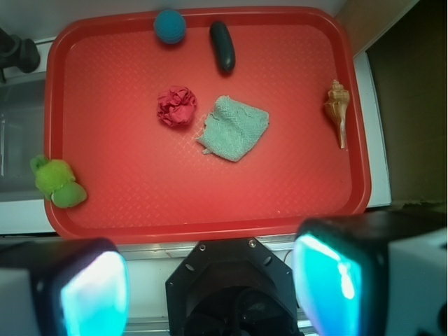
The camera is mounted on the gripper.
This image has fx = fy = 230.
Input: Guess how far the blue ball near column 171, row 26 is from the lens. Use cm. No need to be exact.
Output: about 29 centimeters
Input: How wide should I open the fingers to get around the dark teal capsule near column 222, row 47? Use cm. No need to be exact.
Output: about 3 centimeters
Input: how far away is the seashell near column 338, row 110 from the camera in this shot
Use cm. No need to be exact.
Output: about 29 centimeters
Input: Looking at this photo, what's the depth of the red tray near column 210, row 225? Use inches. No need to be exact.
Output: about 11 inches
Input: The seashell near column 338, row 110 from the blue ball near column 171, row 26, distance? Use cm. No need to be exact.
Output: about 24 centimeters
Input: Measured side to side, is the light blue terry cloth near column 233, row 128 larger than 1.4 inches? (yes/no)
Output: yes
